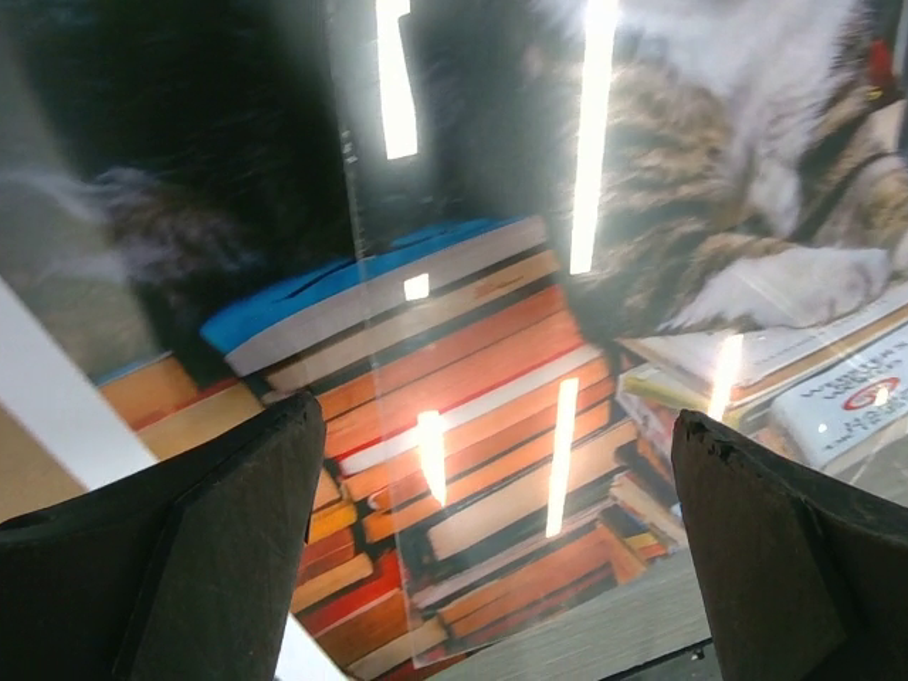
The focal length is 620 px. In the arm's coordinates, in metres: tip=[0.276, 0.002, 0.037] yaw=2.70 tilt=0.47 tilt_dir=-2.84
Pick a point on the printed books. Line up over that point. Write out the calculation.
Printed books: pixel (478, 355)
Spot straight below the gripper: (468, 364)
Gap right in the image ~ 0.002 m
Gap up in the image ~ 0.002 m
Image right, in the arm's axes = (cos(yaw), sin(yaw)) = (cos(2.70), sin(2.70)) = (-0.904, 0.427)
Image up, in the arm's axes = (-sin(yaw), cos(yaw)) = (-0.427, -0.904)
Move = gap right * image right + gap up * image up = 0.002 * (-0.904, 0.427) + 0.002 * (-0.427, -0.904) = (-0.003, -0.001) m
Goal = tip + move = (0.276, 0.002) + (-0.003, -0.001) = (0.273, 0.001) m
Distance to move = sqrt((-0.003)**2 + (-0.001)**2) = 0.003 m
Already lined up (within 0.02 m)? 0.003 < 0.02, so yes
